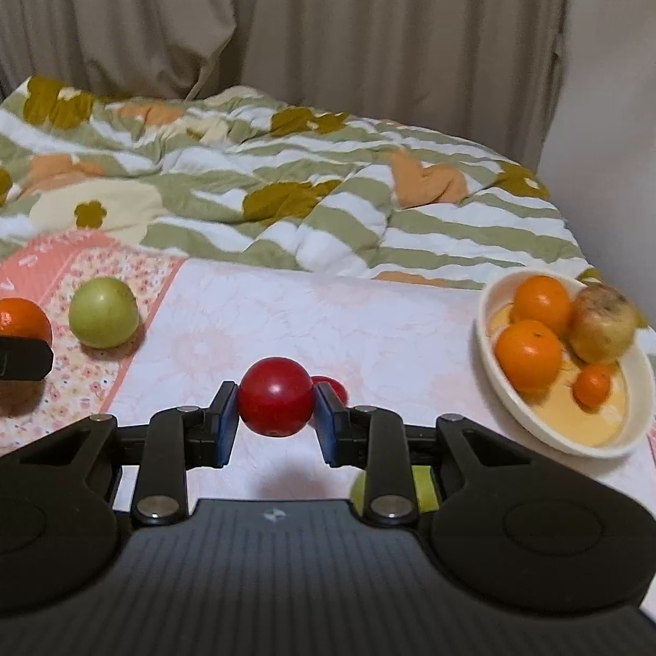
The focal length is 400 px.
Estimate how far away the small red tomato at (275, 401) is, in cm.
13.7
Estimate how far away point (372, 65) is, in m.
1.149
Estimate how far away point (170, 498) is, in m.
0.061
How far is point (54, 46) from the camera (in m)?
1.104
